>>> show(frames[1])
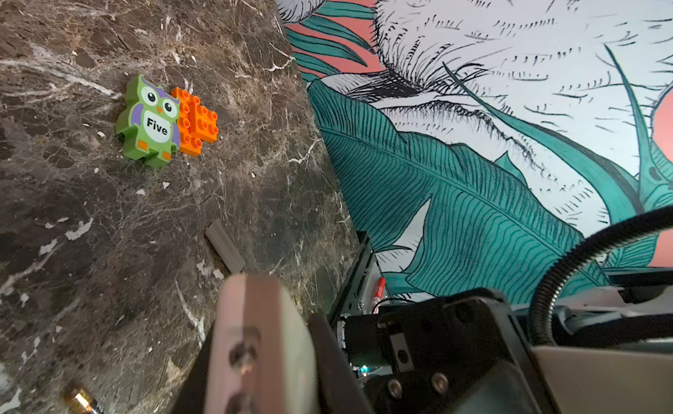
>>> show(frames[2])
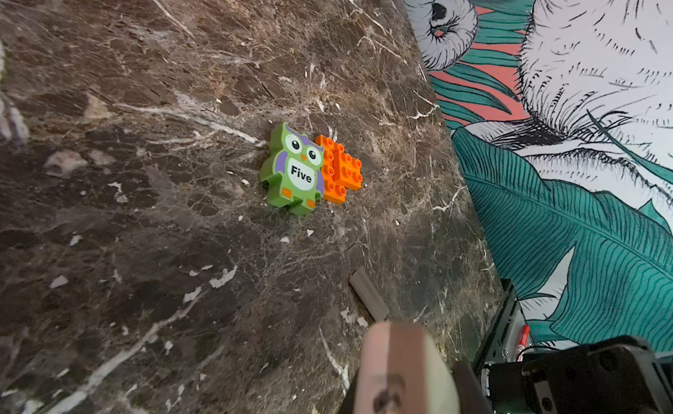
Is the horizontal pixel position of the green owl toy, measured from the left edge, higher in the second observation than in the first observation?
yes
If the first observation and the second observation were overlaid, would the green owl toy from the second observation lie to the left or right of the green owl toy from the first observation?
right
